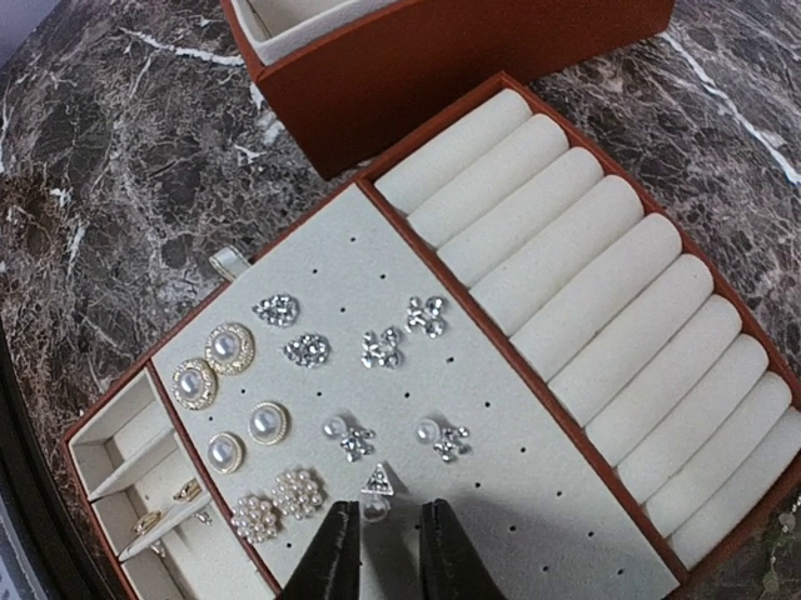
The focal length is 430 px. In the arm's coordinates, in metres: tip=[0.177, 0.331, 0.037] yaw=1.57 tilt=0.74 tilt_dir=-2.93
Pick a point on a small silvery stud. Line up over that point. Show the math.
Small silvery stud: at (279, 311)
Where the gripper would land: (394, 514)
Gap right in the image: about -0.031 m
Gap up in the image: about 0.053 m
Image right, in the arm's axes = (cos(yaw), sin(yaw)) = (cos(1.57), sin(1.57)) = (0.001, 1.000)
Image up, in the arm's axes = (-sin(yaw), cos(yaw)) = (-1.000, 0.001)
Move = gap right * image right + gap up * image up = -0.031 * (0.001, 1.000) + 0.053 * (-1.000, 0.001) = (-0.053, -0.031) m
New position = tip + move = (0.177, 0.331) + (-0.053, -0.031) = (0.124, 0.300) m
Distance to move = sqrt((-0.053)^2 + (-0.031)^2) = 0.061 m
Already lined up (within 0.02 m)? 0.061 >= 0.02, so no
